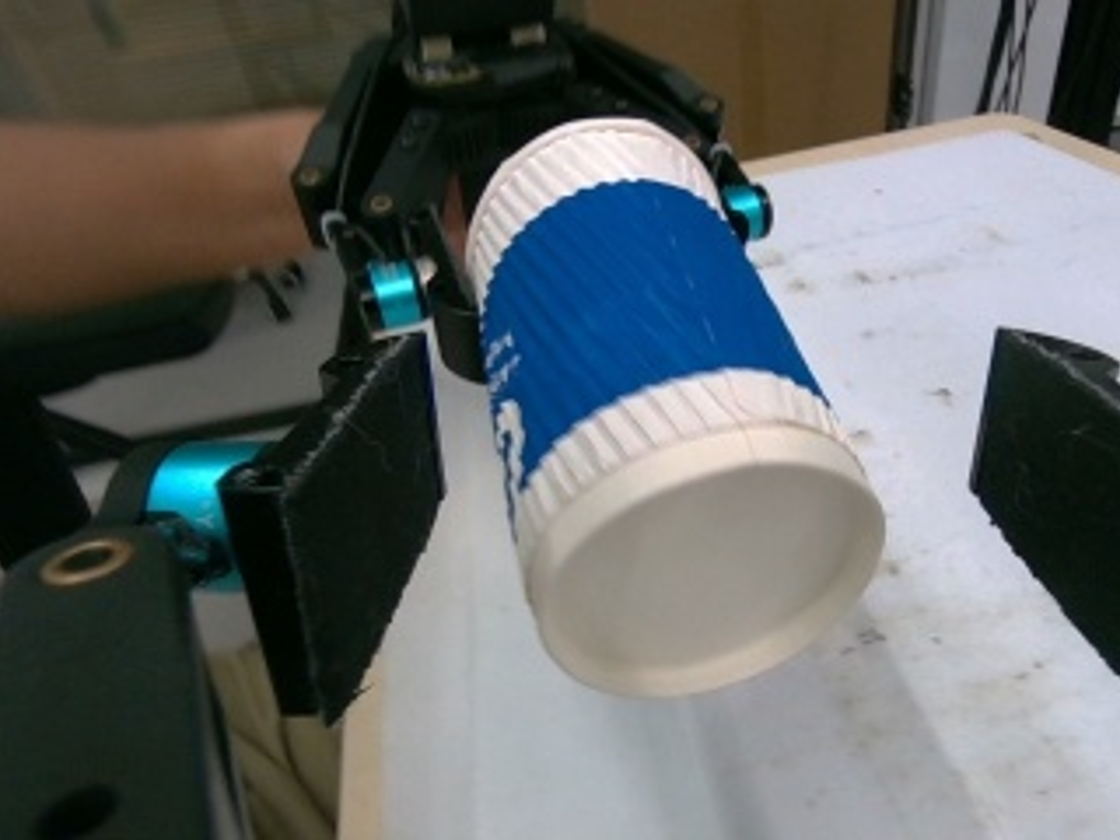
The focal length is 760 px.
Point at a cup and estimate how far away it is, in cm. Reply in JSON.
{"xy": [659, 351], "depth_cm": 11.3}
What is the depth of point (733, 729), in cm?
23.2
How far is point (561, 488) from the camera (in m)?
0.107
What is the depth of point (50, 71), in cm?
196.2
